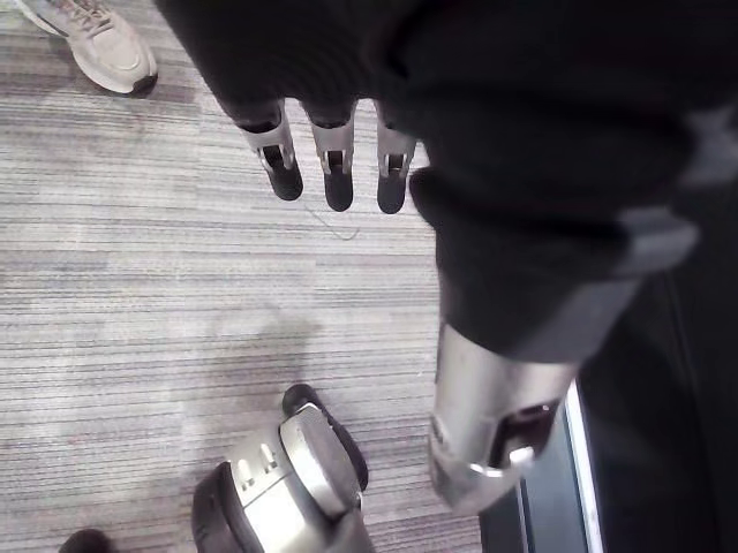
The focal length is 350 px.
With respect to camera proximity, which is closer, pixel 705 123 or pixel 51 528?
pixel 705 123

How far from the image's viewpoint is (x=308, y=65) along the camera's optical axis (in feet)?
0.23

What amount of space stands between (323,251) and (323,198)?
9.9cm

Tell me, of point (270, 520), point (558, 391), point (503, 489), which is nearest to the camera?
point (558, 391)

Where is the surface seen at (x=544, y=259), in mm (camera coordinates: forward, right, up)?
(66, 31, 5)

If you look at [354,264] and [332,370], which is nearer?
[332,370]

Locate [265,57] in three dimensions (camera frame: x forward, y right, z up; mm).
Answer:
(72, -23, 47)

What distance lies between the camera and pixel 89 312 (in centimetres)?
52.1

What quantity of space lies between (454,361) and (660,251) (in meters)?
0.05

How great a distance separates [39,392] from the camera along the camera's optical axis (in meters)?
0.49

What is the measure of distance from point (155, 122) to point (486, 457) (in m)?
0.73

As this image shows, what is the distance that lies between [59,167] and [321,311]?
47.1cm

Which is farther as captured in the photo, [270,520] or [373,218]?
[373,218]

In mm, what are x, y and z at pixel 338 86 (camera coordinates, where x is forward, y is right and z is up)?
(75, -9, 42)

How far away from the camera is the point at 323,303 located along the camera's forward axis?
23.19 inches

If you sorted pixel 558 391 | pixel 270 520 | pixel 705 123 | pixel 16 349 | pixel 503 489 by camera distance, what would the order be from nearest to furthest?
pixel 705 123 < pixel 558 391 < pixel 503 489 < pixel 270 520 < pixel 16 349

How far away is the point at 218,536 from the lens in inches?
8.36

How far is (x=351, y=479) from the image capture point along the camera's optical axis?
26.1cm

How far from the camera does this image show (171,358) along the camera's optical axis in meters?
0.53

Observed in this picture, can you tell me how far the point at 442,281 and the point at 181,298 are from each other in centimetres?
56.8

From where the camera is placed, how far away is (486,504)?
0.12 metres

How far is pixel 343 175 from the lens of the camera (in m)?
0.17

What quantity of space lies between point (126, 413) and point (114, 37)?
1.885ft
